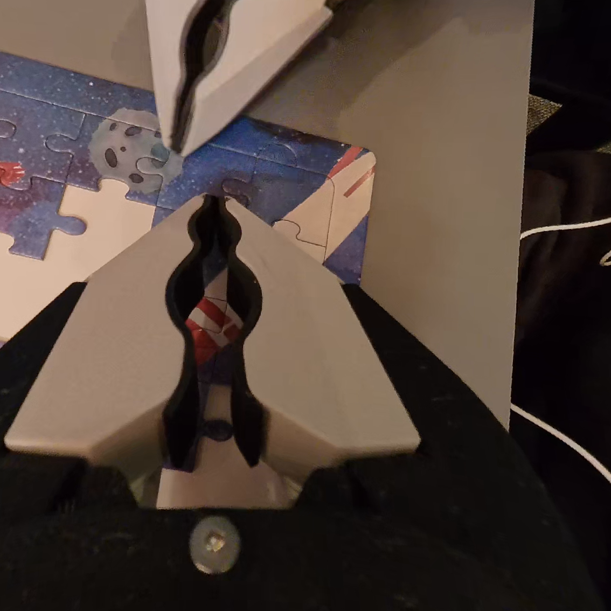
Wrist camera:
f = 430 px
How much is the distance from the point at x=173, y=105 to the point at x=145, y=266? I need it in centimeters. 6.1
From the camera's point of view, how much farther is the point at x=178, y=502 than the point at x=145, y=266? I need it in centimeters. 4.0
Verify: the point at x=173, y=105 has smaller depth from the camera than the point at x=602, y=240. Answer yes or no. Yes
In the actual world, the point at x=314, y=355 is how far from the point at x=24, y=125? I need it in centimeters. 12.8
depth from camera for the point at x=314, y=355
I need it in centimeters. 8.3
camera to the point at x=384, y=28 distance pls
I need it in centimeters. 17.8
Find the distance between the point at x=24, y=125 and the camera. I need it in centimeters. 12.7
